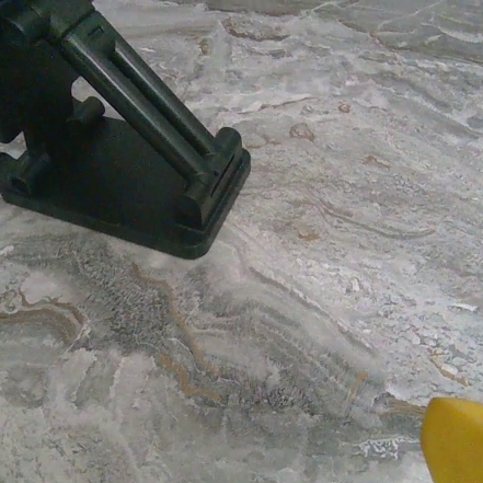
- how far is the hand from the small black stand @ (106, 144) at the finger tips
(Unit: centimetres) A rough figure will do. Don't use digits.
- Seventeen centimetres.
